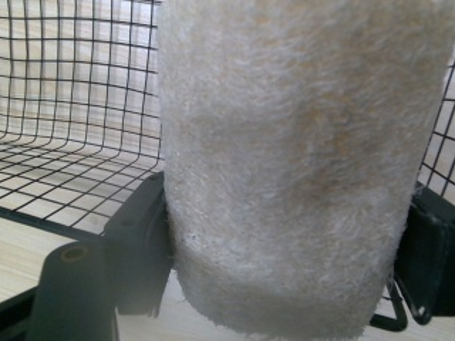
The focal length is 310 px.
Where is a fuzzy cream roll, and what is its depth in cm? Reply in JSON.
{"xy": [296, 164], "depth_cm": 5.5}
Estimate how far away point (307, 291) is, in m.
0.069
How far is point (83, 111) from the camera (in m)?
0.200
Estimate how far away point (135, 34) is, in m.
0.179
